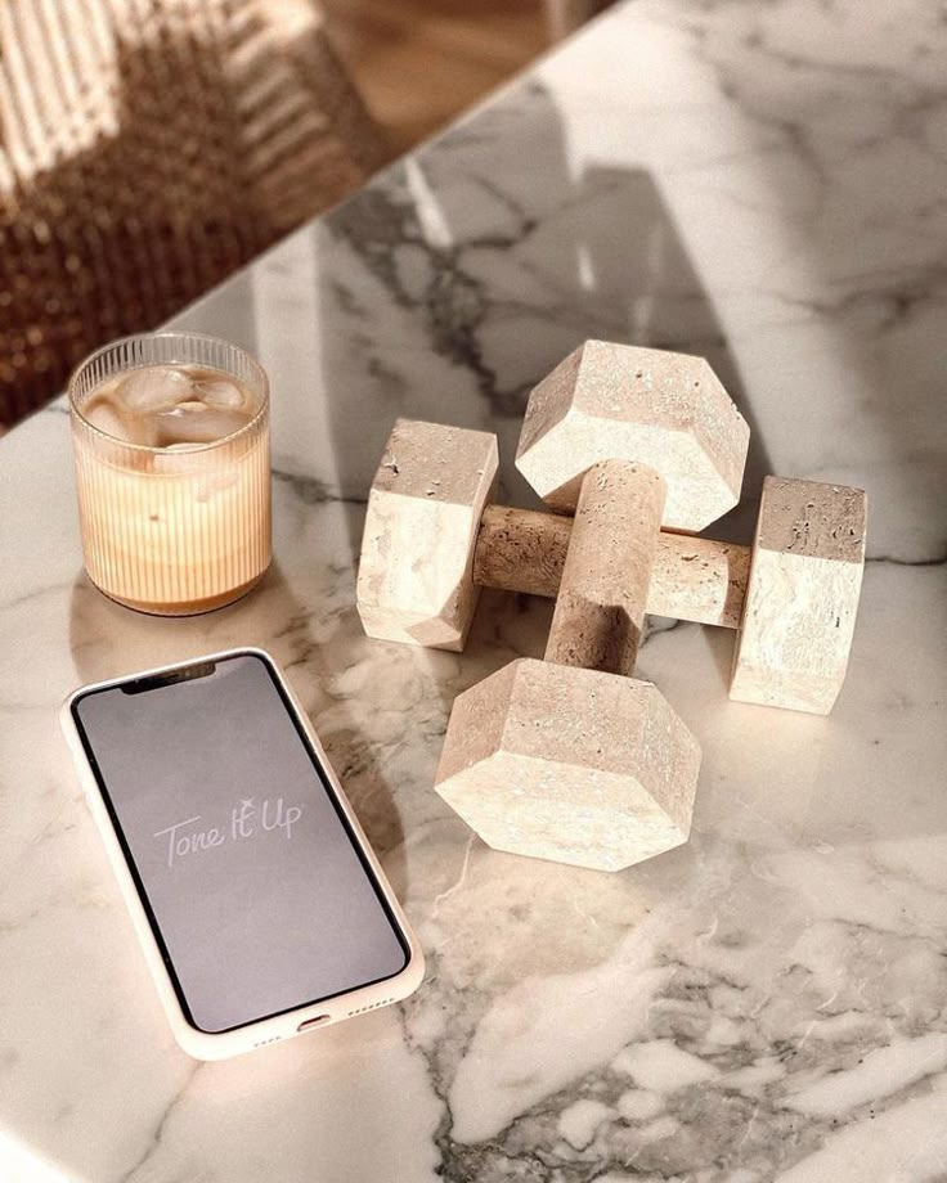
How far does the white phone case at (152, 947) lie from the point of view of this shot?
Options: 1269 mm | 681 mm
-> 681 mm
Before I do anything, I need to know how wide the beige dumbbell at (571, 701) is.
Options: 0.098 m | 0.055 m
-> 0.098 m
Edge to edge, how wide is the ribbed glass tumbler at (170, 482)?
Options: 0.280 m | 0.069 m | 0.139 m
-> 0.069 m
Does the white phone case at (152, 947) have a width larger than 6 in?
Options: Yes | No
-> No
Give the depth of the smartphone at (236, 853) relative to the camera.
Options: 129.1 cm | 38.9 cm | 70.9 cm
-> 70.9 cm
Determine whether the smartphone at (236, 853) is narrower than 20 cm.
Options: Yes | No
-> Yes
